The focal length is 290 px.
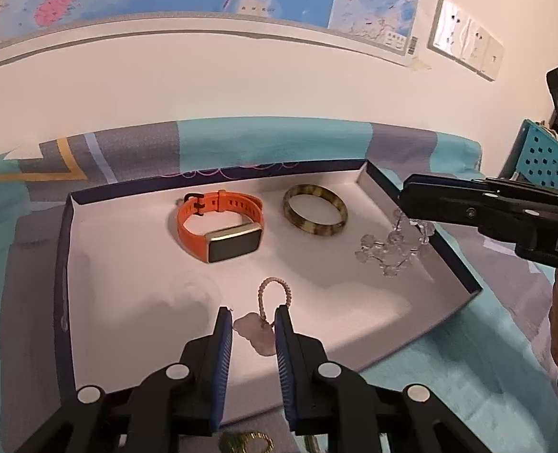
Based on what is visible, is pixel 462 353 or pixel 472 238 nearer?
pixel 462 353

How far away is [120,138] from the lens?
0.24m

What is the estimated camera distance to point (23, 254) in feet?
0.54

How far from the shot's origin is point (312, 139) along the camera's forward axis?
1.120 feet

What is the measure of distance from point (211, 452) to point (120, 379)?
0.212ft

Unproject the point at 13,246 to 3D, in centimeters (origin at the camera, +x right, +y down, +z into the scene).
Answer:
(-21.6, 1.4, 16.6)

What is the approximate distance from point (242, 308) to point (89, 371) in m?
0.11

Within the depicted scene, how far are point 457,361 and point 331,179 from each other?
216 millimetres

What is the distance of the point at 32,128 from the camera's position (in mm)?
200

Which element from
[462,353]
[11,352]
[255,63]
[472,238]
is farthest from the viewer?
[472,238]

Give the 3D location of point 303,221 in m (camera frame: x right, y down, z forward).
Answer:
(0.020, -0.004, 0.246)

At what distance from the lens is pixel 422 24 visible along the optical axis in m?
0.30

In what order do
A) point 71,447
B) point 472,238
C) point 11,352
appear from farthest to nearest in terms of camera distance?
point 472,238 → point 11,352 → point 71,447

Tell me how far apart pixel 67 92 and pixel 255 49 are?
19.0 centimetres

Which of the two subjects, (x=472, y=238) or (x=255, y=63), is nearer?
(x=255, y=63)

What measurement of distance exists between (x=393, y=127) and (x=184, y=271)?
36.6 centimetres

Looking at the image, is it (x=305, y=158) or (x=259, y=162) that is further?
(x=305, y=158)

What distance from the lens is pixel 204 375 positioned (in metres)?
0.07

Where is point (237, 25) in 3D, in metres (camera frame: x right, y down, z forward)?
(-0.035, -0.196, 0.235)

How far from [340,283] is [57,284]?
0.20 metres

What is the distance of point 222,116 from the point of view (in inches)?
11.64

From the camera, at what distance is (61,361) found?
0.345 feet

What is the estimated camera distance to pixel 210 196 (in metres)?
0.23
